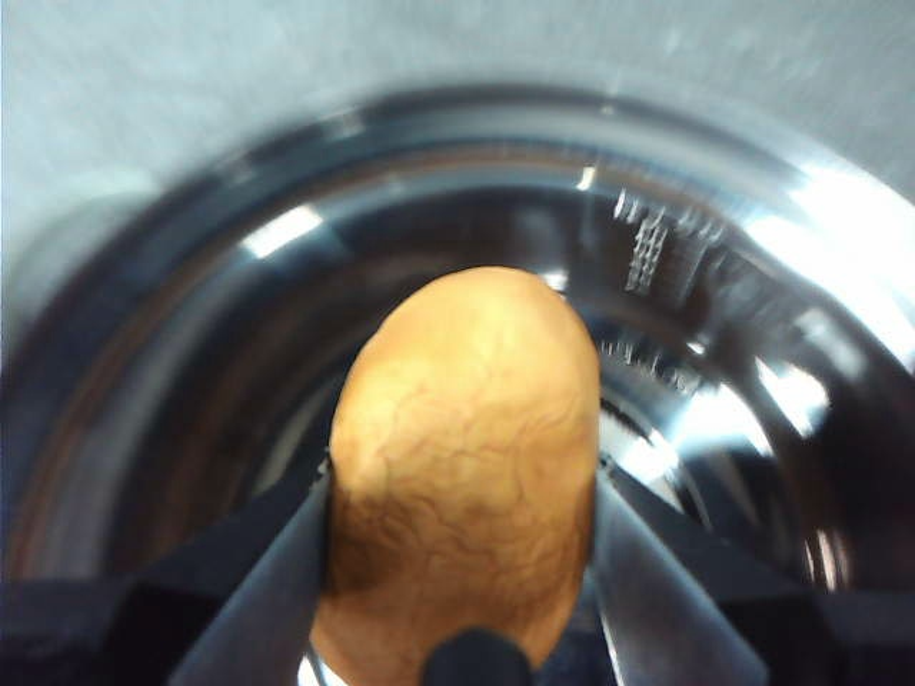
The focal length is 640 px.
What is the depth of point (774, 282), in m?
0.149
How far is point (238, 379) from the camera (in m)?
0.191
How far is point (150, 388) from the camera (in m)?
0.173
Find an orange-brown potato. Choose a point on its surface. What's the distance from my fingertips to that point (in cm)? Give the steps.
Where the fingertips would meet: at (468, 465), depth ~ 13.4 cm
Orange-brown potato: at (465, 479), depth ~ 10.2 cm
Forward = object depth - fingertip depth = 10.2 - 13.4 = -3.2 cm
Right of the fingertips ~ 0.0 cm
Down from the fingertips ~ -0.4 cm
Total distance = sqrt(forward**2 + right**2 + down**2) = sqrt((-3.2)**2 + 0.0**2 + (-0.4)**2) = 3.2 cm
